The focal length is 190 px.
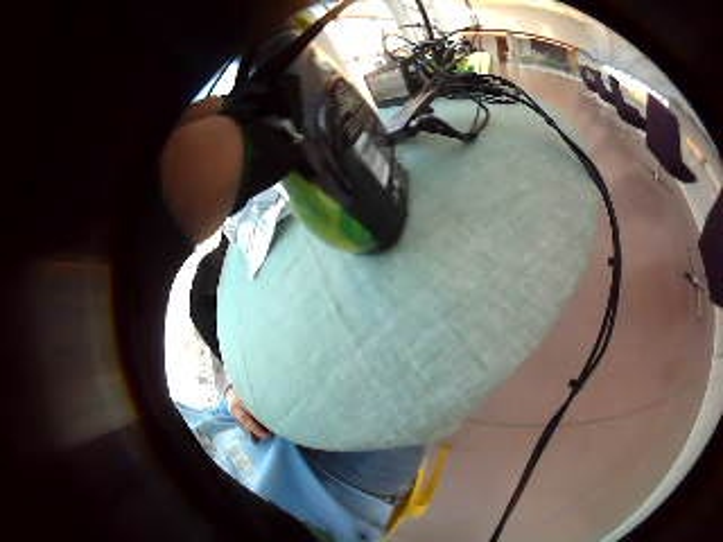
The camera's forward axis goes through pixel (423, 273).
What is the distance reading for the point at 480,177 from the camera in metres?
0.131

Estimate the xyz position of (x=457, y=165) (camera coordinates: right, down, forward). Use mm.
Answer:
(29, -93, 141)

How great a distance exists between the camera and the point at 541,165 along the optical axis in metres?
0.112

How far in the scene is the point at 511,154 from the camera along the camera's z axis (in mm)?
124

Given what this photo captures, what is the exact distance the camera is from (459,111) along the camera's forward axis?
162 millimetres

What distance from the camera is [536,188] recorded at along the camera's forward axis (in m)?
0.111

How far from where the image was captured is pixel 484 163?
131 millimetres

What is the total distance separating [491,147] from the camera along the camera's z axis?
5.21 inches

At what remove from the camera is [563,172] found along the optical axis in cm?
10.3

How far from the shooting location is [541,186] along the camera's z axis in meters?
0.110
